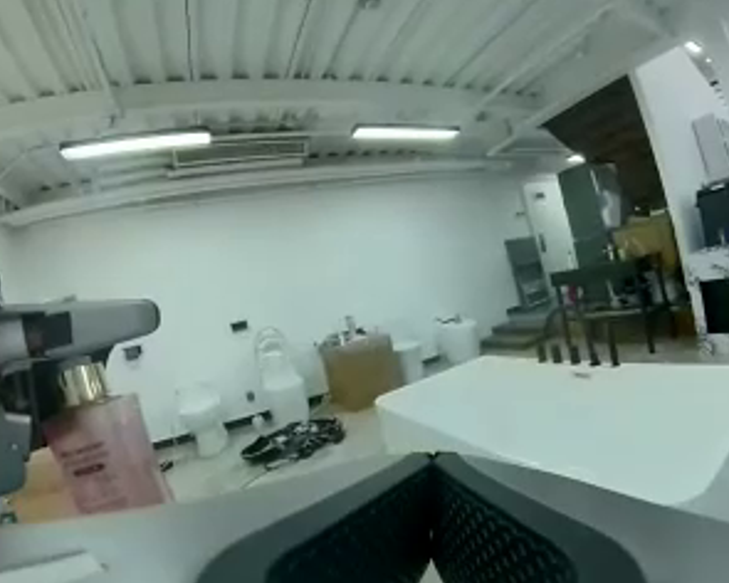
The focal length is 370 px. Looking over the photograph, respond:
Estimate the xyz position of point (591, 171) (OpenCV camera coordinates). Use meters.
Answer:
(2.437, -1.318, 3.463)

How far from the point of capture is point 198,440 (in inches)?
127.35

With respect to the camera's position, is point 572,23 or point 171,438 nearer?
point 572,23

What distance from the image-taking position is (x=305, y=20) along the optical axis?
2110 millimetres

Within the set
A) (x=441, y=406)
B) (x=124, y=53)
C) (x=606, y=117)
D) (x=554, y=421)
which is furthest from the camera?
(x=606, y=117)

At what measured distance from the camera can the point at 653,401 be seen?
87.2 centimetres

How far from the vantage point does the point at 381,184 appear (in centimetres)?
470.2

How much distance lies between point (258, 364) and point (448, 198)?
3250mm

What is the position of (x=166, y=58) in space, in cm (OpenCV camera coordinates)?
(-138.8, -153.4, 220.2)

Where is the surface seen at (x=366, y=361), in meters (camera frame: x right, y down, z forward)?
(0.015, 0.684, 3.632)

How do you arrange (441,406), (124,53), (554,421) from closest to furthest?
(554,421), (441,406), (124,53)

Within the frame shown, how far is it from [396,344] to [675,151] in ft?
11.84

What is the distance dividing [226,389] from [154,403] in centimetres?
75.1

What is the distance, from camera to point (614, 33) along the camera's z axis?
97.69 inches

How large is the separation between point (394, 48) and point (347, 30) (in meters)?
0.45

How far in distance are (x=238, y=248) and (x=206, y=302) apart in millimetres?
671

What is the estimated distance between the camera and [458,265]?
495.9cm

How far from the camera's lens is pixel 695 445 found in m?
0.59

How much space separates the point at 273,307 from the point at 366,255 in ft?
4.15

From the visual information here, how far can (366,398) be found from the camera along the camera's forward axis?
3595mm

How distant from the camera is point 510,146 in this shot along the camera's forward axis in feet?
15.30

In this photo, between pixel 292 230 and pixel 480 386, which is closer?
pixel 480 386

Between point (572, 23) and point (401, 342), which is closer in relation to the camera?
point (572, 23)
